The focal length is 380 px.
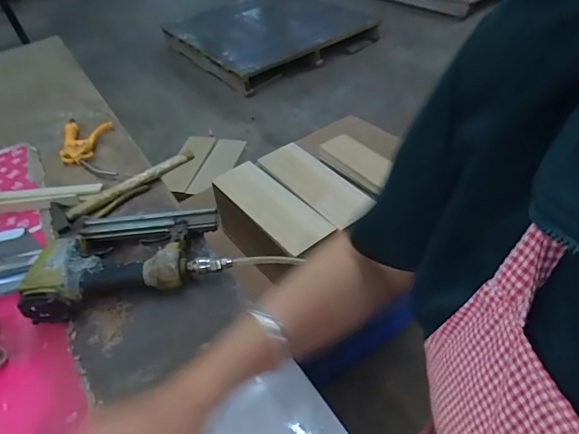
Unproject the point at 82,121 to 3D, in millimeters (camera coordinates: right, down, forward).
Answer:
(-463, -213, 844)

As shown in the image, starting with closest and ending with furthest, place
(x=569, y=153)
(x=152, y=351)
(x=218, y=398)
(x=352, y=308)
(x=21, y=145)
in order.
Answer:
(x=569, y=153), (x=218, y=398), (x=352, y=308), (x=152, y=351), (x=21, y=145)

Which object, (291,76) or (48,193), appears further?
(291,76)

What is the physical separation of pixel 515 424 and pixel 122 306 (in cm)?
45.5

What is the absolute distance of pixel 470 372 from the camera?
0.217 metres

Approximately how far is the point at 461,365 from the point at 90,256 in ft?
1.526

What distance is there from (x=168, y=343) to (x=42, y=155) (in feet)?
1.692

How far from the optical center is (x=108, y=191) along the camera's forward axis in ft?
2.051

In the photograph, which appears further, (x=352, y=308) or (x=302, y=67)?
(x=302, y=67)

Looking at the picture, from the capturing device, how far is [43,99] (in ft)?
3.136

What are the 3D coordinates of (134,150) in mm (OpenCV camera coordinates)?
(-298, -128, 730)

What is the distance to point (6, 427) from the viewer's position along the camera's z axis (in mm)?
411

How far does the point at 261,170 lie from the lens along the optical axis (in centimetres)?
83.7

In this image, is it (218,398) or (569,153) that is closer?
(569,153)

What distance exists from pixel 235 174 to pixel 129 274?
0.393m

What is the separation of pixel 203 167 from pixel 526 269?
115.7cm

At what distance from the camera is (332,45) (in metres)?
2.582

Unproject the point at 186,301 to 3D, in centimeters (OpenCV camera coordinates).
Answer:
(-13.4, 10.9, 49.4)

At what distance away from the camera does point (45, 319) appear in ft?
1.548

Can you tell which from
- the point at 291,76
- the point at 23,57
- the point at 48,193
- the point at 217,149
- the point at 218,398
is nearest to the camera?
the point at 218,398

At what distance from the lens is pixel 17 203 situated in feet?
2.083

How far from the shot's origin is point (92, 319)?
0.492 m

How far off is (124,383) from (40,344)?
0.412ft
